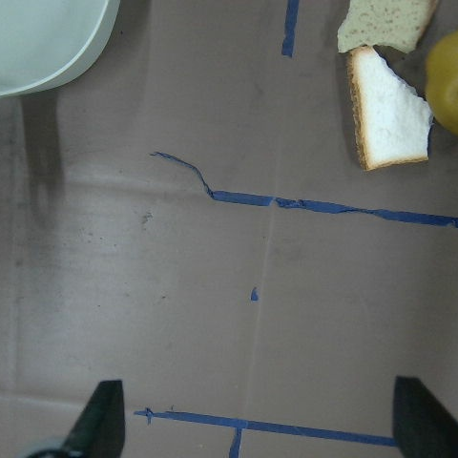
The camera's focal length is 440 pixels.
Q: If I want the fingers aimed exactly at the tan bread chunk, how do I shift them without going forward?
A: 0.129 m to the right and 0.210 m up should do it.
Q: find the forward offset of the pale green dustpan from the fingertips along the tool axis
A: It's 0.277 m.
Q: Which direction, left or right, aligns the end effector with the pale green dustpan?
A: Easy: left.
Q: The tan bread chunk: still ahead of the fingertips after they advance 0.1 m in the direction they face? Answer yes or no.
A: Yes
